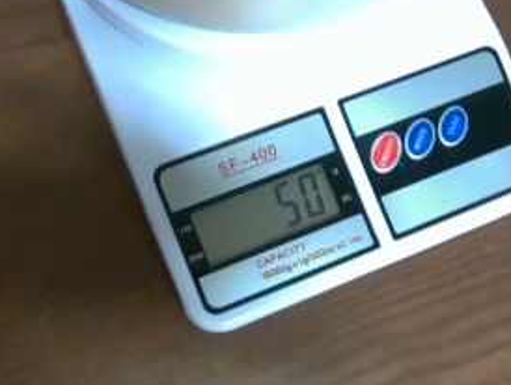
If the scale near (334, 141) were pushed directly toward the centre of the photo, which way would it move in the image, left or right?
Left.
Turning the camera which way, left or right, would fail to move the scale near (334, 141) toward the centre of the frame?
Left.
